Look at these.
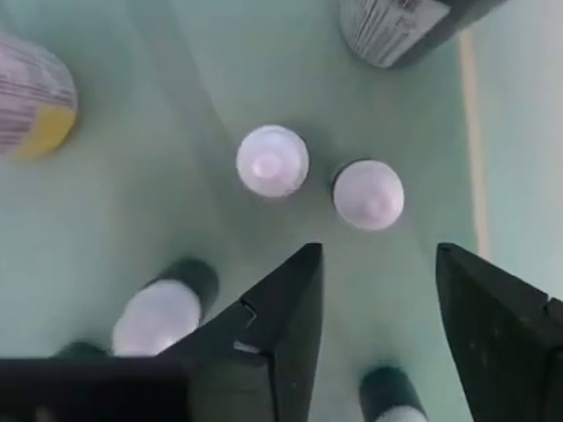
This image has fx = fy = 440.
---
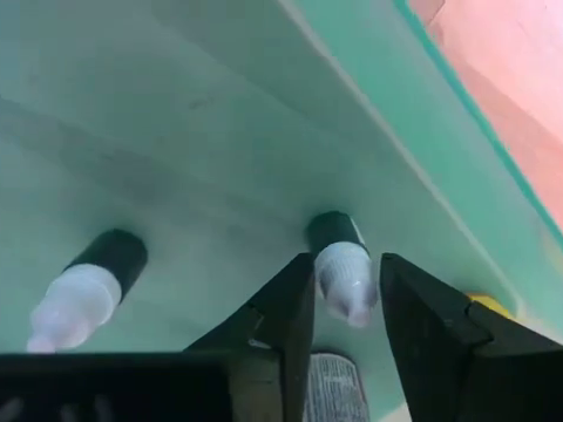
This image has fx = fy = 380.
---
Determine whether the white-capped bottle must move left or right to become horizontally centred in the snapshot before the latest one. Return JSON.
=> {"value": "left"}
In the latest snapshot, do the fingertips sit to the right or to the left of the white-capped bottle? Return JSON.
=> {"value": "right"}
